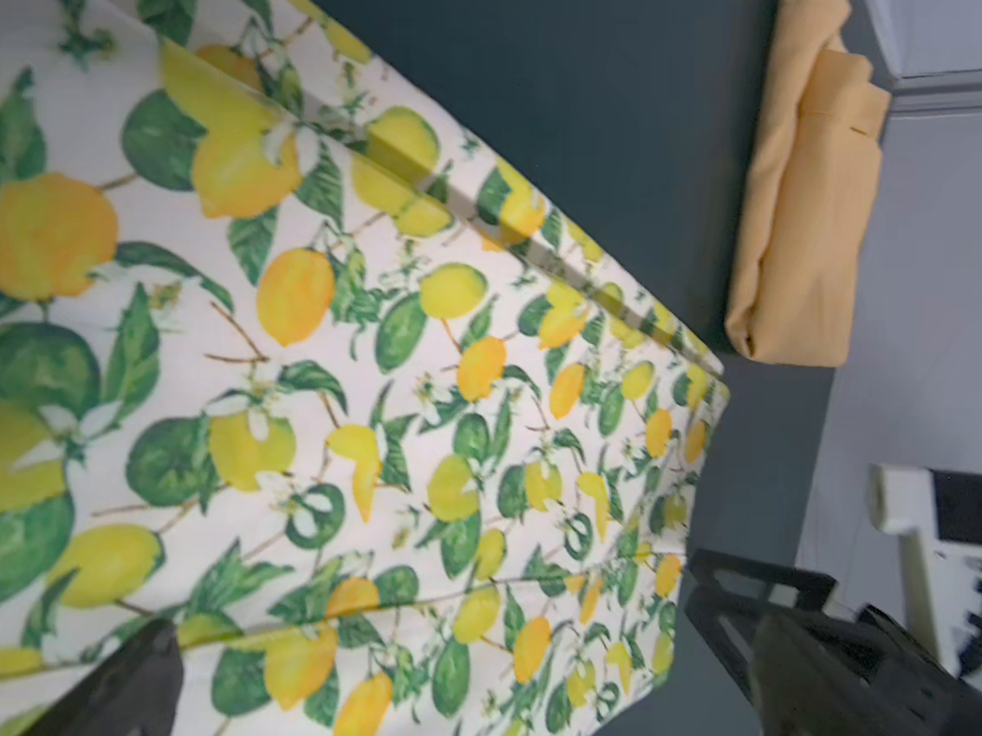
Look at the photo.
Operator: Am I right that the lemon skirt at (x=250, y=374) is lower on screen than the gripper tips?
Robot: No.
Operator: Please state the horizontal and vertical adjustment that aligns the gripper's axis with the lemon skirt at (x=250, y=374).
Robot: 2.0 inches left and 0.5 inches up.
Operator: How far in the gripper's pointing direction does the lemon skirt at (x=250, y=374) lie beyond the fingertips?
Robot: 2.5 inches.
